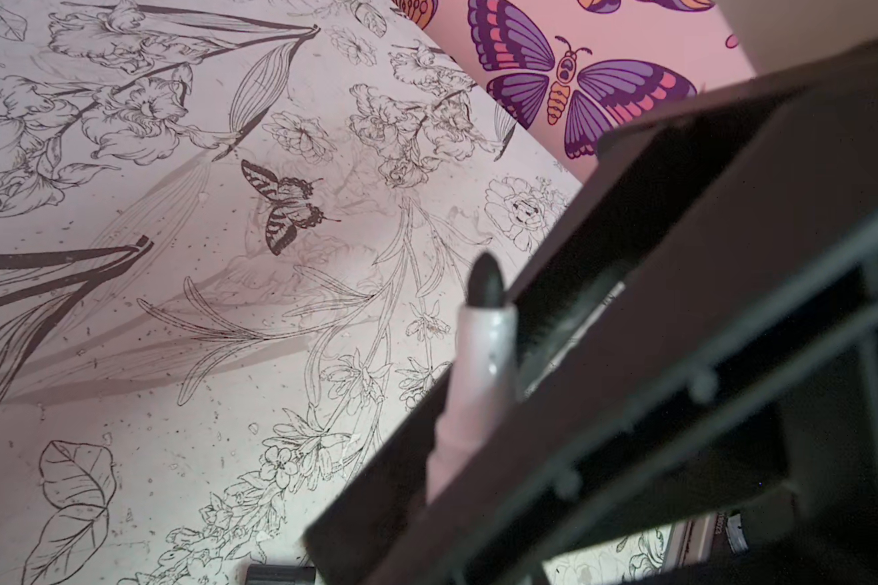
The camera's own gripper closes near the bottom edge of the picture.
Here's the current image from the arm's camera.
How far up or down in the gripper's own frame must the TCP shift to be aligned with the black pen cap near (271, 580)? Move the gripper 13.9 centimetres down.
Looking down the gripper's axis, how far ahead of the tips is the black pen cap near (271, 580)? Looks like 8.6 centimetres.
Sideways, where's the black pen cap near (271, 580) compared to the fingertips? Maybe 10.1 centimetres left.
